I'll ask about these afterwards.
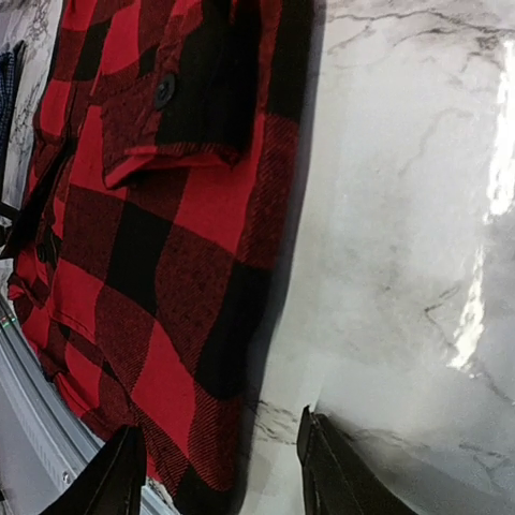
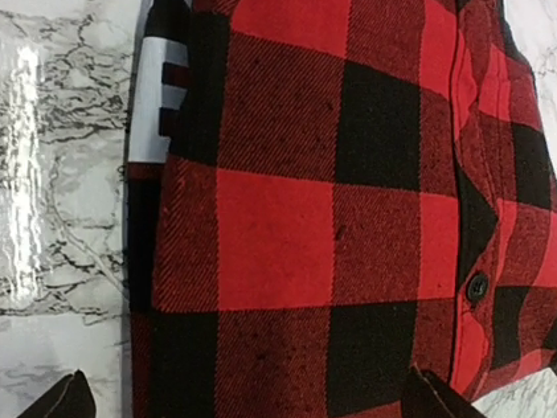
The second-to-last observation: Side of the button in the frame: left.
